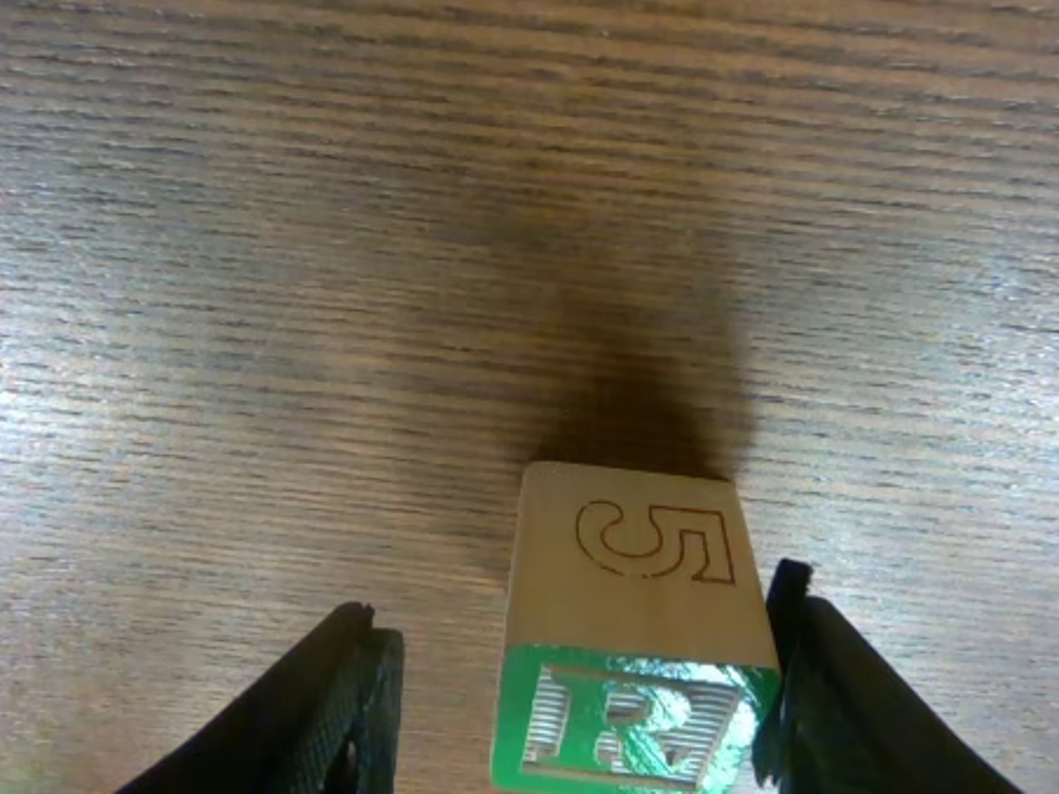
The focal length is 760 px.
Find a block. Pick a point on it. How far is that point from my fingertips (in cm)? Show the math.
Where the fingertips would meet: at (533, 649), depth ≈ 9.5 cm
Block: at (638, 673), depth ≈ 7.9 cm
Forward = object depth − fingertip depth = 7.9 − 9.5 = -1.6 cm
Right of the fingertips ≈ 1.1 cm
Down from the fingertips ≈ -0.3 cm
Straight-line distance = √(forward² + right² + down²) = √((-1.6)² + 1.1² + (-0.3)²) = 2.0 cm
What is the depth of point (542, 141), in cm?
8.3
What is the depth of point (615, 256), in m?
0.089
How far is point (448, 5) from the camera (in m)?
0.076
